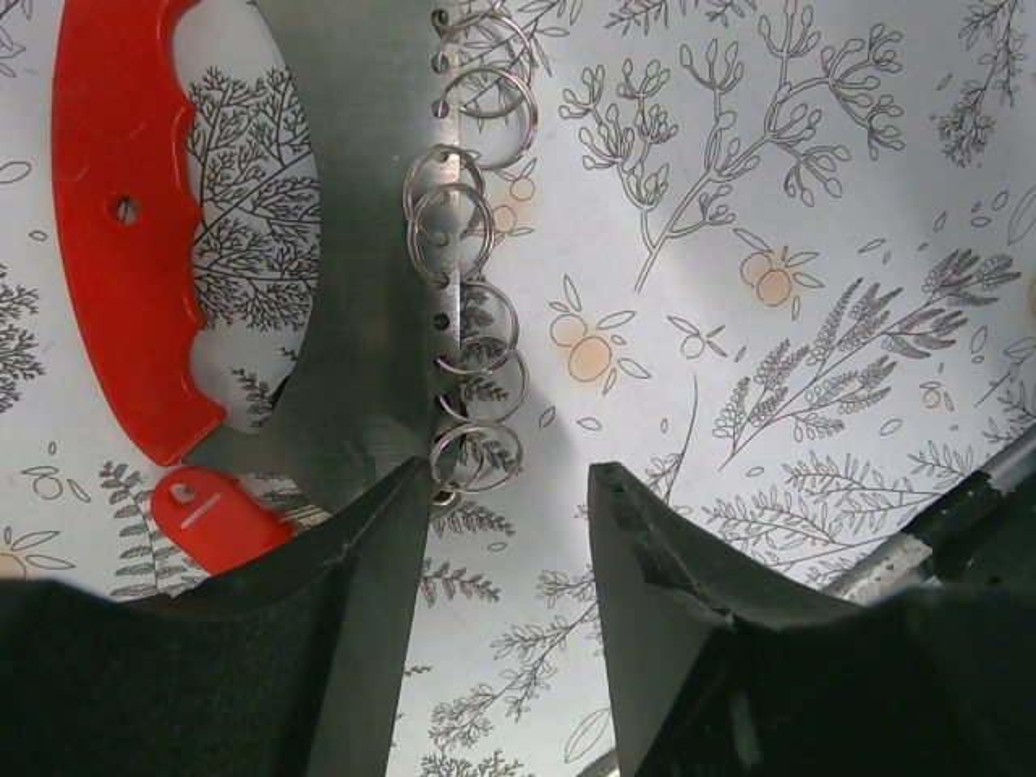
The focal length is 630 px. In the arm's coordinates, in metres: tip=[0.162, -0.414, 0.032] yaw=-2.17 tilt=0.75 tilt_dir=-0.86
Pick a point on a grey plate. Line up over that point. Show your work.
Grey plate: at (348, 243)
Going straight down, the gripper lands at: (488, 452)
Error right in the image ≈ -0.034 m
Error up in the image ≈ 0.055 m
Image right, in the arm's axes = (cos(yaw), sin(yaw)) = (cos(-2.17), sin(-2.17)) = (-0.564, -0.826)
Image up, in the arm's axes = (-sin(yaw), cos(yaw)) = (0.826, -0.564)
Move = error right × image right + error up × image up = -0.034 × (-0.564, -0.826) + 0.055 × (0.826, -0.564) = (0.065, -0.003) m
Goal = tip + move = (0.162, -0.414) + (0.065, -0.003) = (0.227, -0.417) m
Length of the move = √(0.065² + (-0.003)²) = 0.065 m
Lined up before the move (within 0.02 m)? 0.065 ≥ 0.02, so no
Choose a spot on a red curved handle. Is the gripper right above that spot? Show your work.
Red curved handle: at (122, 211)
Going straight down, the gripper lands at: (488, 452)
Error right in the image ≈ -0.084 m
Error up in the image ≈ 0.061 m
Image right, in the arm's axes = (cos(yaw), sin(yaw)) = (cos(-2.17), sin(-2.17)) = (-0.564, -0.826)
Image up, in the arm's axes = (-sin(yaw), cos(yaw)) = (0.826, -0.564)
Move = error right × image right + error up × image up = -0.084 × (-0.564, -0.826) + 0.061 × (0.826, -0.564) = (0.098, 0.035) m
Goal = tip + move = (0.162, -0.414) + (0.098, 0.035) = (0.260, -0.379) m
Length of the move = √(0.098² + 0.035²) = 0.104 m
Lined up (within 0.02 m)? 0.104 ≥ 0.02, so no
